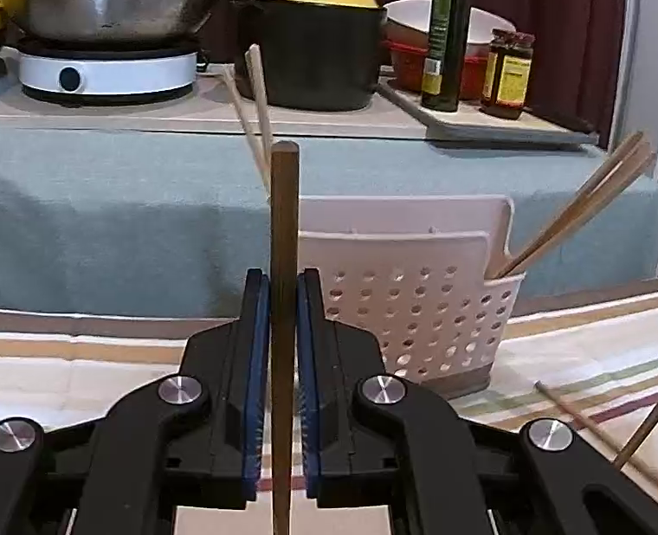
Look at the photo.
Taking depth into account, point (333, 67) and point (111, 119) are 29.5cm apart.
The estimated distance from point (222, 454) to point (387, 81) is 86.7cm.
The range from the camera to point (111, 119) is 56.0cm.
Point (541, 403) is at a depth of 40.5cm.
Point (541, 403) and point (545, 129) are 44.7cm apart.
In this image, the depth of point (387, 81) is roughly 86.0cm.
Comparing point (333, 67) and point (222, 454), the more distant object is point (333, 67).
